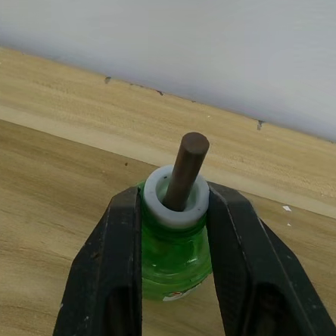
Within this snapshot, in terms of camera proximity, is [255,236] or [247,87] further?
[247,87]

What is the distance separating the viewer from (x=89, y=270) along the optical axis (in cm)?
6.2

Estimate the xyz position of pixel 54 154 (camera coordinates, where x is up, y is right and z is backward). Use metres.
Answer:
(0.006, -0.054, -0.138)

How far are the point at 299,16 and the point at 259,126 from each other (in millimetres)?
58

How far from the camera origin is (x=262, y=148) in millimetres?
163

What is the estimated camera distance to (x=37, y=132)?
0.144m

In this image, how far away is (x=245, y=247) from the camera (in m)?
0.067

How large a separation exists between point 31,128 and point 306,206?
0.464 ft

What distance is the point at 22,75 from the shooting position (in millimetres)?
163

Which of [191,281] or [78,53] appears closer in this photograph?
[191,281]

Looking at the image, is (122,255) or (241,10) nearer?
(122,255)

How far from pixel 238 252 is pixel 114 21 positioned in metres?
0.152

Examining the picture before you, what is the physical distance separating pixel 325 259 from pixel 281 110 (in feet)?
0.310

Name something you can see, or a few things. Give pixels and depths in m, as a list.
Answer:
- small green liquid bottle [175, 244]: 0.093 m

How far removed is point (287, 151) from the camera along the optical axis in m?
0.165

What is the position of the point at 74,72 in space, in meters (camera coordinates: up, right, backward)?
(0.056, -0.055, -0.169)

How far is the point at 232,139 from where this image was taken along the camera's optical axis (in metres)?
0.162

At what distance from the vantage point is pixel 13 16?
0.181 m
